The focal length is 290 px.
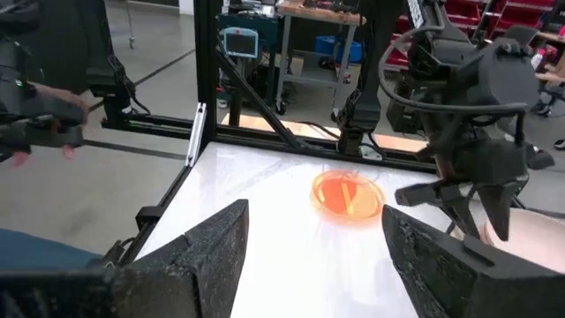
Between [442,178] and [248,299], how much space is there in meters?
0.305

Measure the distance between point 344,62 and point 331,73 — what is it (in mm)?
337

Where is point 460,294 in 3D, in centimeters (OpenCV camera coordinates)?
(4.1, 3.1, 6.5)

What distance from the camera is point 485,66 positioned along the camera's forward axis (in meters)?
0.289

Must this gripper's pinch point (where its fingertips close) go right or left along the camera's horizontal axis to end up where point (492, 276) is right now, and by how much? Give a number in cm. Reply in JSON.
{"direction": "right", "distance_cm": 3.1}

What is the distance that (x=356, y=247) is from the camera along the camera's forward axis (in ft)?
1.592

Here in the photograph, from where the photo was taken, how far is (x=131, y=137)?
2.171 meters

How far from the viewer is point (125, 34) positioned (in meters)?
3.935

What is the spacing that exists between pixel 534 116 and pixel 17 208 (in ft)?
15.803

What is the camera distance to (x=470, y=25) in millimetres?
3431

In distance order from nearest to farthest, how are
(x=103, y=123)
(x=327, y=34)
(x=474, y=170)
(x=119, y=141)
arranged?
1. (x=474, y=170)
2. (x=103, y=123)
3. (x=119, y=141)
4. (x=327, y=34)

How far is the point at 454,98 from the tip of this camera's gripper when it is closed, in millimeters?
304

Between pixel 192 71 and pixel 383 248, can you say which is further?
pixel 192 71

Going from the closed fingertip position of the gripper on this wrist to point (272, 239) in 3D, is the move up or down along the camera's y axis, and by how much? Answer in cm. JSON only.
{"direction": "down", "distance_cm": 11.3}

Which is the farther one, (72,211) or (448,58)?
(72,211)

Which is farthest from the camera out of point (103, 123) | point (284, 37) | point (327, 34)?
point (327, 34)

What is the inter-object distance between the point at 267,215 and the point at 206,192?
131 mm

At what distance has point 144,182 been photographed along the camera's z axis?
175.9 cm

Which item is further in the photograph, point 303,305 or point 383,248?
point 383,248

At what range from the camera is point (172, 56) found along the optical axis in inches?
148.08

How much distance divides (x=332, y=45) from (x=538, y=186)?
2.115m

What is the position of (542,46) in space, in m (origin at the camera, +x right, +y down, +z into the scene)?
(2.503, -1.107, 2.752)

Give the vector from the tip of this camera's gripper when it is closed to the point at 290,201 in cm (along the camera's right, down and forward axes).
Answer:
(0.2, 6.2, 45.5)

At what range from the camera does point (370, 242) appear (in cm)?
49.8

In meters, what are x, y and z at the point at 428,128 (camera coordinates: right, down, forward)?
(0.192, -0.043, 0.377)

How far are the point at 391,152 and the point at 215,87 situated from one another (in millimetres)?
460

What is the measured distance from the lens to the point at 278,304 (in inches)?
15.28
